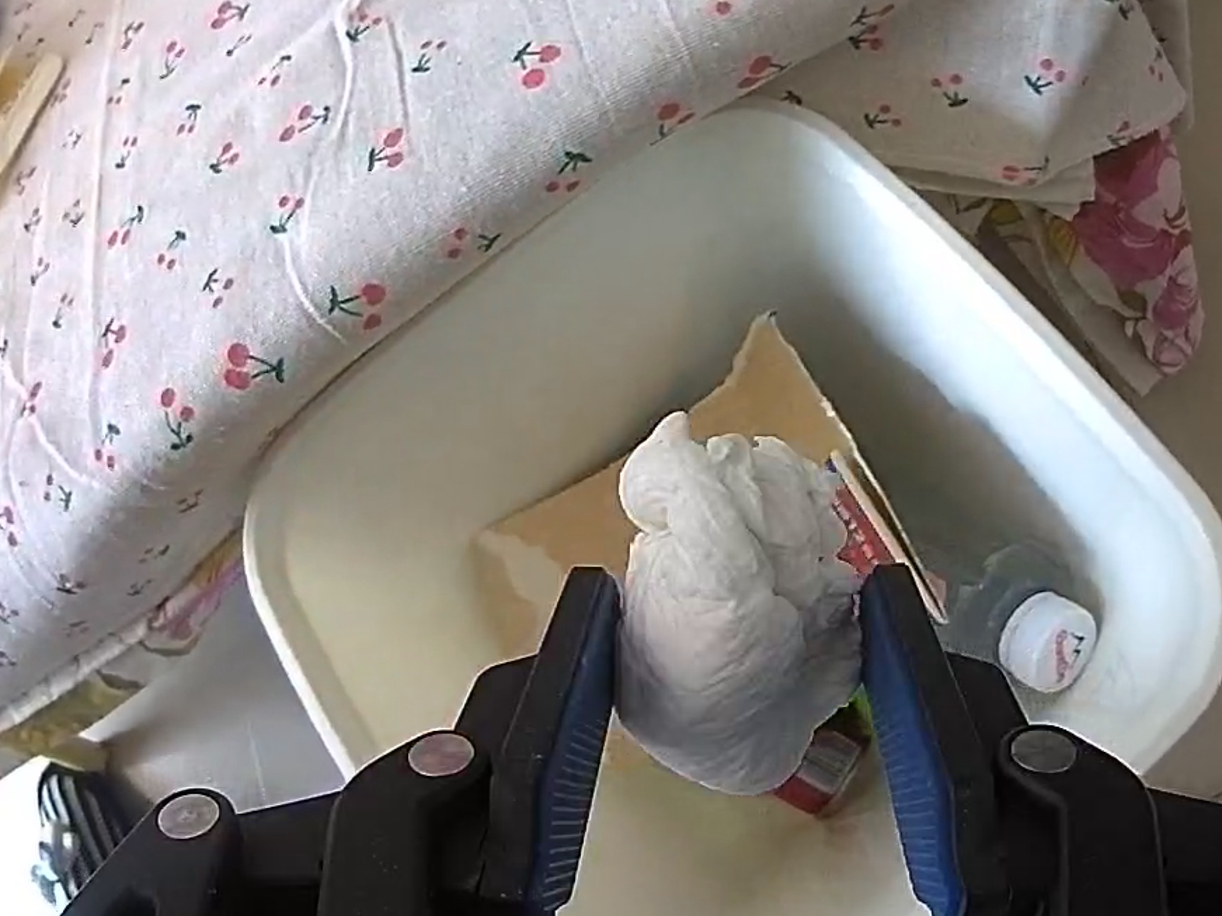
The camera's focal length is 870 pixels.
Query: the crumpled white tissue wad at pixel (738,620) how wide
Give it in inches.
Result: 1.2 in
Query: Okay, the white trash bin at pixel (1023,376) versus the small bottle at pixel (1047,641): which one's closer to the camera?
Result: the white trash bin
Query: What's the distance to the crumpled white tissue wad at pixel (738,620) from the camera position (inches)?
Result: 3.9 in
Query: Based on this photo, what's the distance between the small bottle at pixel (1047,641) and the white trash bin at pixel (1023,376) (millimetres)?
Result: 97 mm
